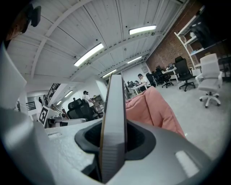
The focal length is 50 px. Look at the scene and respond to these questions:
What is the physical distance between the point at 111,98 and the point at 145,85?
8.664ft

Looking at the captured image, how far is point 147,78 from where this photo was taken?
2.556 meters

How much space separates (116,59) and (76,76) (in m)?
2.783

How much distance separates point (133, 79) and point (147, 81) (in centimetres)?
228.8

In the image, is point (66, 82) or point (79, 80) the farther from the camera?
point (79, 80)

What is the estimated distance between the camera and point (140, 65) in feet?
14.646

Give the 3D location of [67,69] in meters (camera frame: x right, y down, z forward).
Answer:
(-2.336, -1.107, 1.998)

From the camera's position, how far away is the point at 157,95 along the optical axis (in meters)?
0.405

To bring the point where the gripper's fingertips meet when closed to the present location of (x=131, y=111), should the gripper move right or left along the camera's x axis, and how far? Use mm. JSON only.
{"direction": "right", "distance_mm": 165}

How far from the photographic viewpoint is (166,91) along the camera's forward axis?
2012 mm

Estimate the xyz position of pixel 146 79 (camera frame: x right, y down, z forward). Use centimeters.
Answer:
(150.7, -66.3, 242.3)

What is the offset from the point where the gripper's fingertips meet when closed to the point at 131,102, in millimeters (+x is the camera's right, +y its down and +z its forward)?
(175, 57, 477)

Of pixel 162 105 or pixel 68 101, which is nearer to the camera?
pixel 162 105

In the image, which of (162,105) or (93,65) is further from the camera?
(93,65)

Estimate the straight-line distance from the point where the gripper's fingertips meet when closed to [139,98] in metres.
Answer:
0.500

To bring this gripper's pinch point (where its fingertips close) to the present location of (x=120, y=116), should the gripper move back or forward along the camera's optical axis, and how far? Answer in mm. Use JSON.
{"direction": "back", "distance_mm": 24}

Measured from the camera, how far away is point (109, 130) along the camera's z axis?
0.069 m

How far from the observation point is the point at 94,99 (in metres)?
3.726

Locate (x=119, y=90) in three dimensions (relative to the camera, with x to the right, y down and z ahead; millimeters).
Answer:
(7, -4, 110)

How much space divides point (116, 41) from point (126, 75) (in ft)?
9.915

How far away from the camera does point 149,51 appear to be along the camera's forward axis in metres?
3.505

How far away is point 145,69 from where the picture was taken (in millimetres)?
4418

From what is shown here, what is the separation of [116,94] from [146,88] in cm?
264.5

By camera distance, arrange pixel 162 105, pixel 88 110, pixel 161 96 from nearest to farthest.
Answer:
pixel 162 105 < pixel 161 96 < pixel 88 110

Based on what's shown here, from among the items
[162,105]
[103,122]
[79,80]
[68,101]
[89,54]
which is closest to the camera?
[103,122]

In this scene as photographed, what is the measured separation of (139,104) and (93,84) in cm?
381.3

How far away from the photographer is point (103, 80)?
5.173 m
